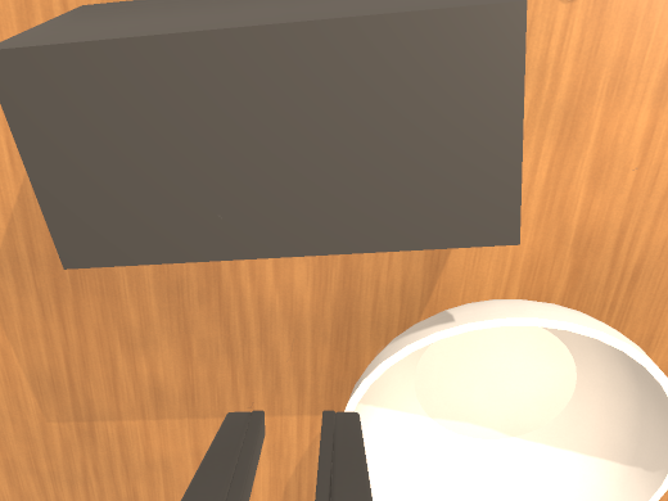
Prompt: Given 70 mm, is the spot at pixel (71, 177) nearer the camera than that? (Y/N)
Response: N

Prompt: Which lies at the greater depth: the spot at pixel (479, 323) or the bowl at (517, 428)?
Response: the bowl at (517, 428)

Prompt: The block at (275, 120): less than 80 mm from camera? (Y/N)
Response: N

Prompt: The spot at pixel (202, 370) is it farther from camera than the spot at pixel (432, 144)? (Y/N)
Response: Y

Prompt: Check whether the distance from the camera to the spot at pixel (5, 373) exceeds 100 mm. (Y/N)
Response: Y

